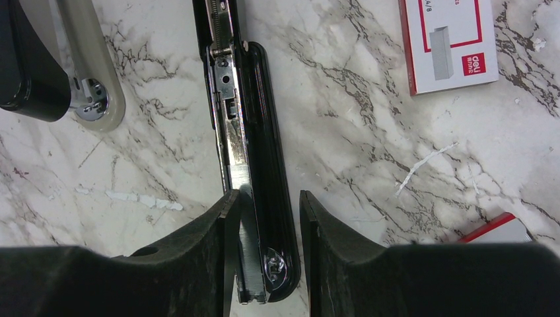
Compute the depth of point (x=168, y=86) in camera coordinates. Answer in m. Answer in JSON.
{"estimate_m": 0.187}

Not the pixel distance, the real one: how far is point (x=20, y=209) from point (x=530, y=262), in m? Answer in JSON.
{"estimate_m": 0.302}

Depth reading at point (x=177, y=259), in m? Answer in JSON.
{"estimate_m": 0.062}

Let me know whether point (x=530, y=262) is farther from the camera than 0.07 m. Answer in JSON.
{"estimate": false}

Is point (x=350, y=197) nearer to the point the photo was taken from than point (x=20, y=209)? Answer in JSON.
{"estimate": true}

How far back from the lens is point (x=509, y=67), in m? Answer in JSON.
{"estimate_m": 0.147}

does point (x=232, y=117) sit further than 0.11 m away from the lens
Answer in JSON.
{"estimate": true}

